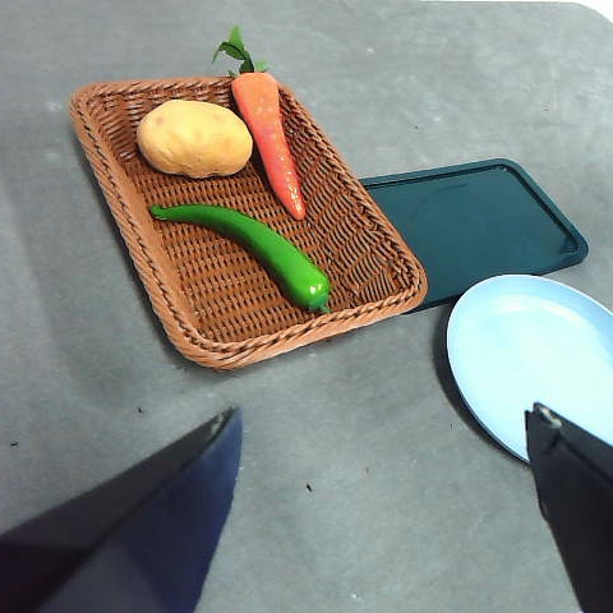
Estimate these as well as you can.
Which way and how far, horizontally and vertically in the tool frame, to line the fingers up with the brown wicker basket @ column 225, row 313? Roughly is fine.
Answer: 119 mm left, 83 mm down
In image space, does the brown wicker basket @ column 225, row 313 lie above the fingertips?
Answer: yep
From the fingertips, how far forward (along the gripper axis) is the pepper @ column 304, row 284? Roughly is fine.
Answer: about 296 mm
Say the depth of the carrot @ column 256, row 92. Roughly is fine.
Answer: about 502 mm
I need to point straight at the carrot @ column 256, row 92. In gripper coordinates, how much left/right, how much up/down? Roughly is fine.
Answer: 112 mm left, 70 mm up
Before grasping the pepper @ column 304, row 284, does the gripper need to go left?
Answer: yep
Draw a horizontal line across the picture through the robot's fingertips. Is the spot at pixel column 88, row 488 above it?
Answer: nope
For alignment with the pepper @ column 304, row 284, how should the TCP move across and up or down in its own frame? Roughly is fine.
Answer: 61 mm left, 63 mm down
